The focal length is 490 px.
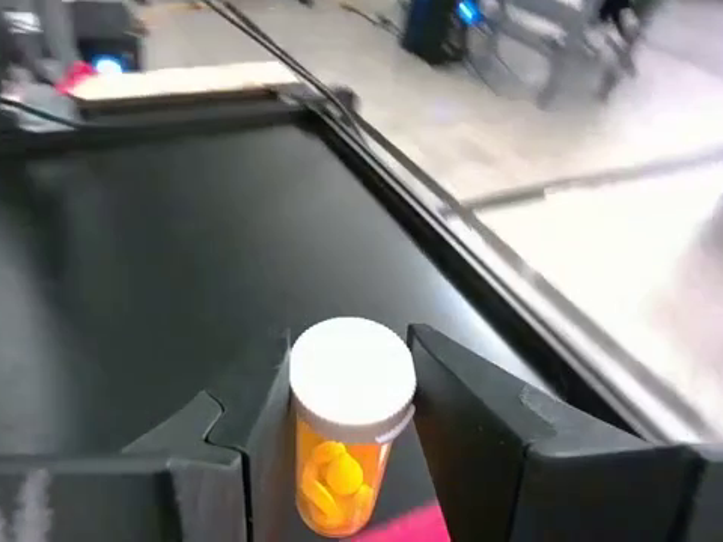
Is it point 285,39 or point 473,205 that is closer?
point 473,205

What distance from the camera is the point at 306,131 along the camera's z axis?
23.39 inches

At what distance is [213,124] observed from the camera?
1.850 feet

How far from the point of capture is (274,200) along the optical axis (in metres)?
0.480

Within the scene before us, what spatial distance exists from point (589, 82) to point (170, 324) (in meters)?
3.609

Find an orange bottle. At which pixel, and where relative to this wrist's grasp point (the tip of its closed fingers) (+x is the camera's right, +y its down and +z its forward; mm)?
(344, 434), offset (-2, 12, -22)

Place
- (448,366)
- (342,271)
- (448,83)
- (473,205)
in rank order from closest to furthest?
(448,366) < (342,271) < (473,205) < (448,83)

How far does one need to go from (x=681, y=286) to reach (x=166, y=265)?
195.6cm

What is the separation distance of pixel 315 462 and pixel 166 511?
0.065 metres

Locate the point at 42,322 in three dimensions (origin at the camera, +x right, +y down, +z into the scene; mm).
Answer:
(-225, 37, 324)

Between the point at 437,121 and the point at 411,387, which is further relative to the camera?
the point at 437,121

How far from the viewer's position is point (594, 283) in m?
1.786

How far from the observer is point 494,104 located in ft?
9.289

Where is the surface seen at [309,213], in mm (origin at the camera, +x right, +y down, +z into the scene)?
(-51, -57, 474)

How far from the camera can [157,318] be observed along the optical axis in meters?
0.347

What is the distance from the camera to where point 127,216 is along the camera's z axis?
1.391 feet

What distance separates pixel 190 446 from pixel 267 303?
32.5 cm

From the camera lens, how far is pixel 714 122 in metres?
3.126
